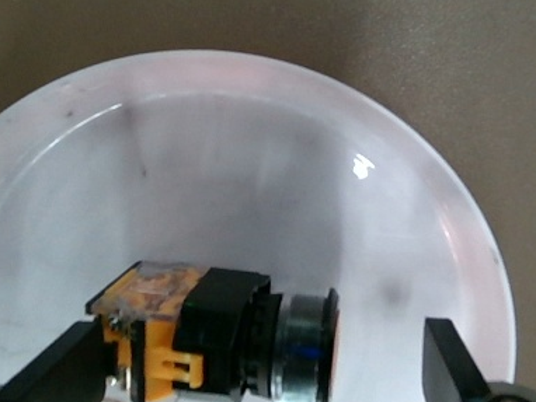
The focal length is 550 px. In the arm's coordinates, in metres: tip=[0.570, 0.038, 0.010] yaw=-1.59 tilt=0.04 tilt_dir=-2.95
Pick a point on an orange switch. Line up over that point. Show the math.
Orange switch: at (218, 338)
Where the gripper would land: (269, 331)
Error right in the picture ≈ -0.013 m
Error up in the picture ≈ 0.008 m
Picture right, in the arm's axes = (cos(yaw), sin(yaw)) = (cos(-1.59), sin(-1.59)) = (-0.019, -1.000)
Picture up, in the arm's axes = (-sin(yaw), cos(yaw)) = (1.000, -0.019)
Move = error right × picture right + error up × picture up = -0.013 × (-0.019, -1.000) + 0.008 × (1.000, -0.019) = (0.008, 0.013) m
New position = tip + move = (0.570, 0.038) + (0.008, 0.013) = (0.578, 0.051) m
Distance to move = √(0.008² + 0.013²) = 0.015 m
Already lined up (within 0.02 m)? 0.015 < 0.02, so yes
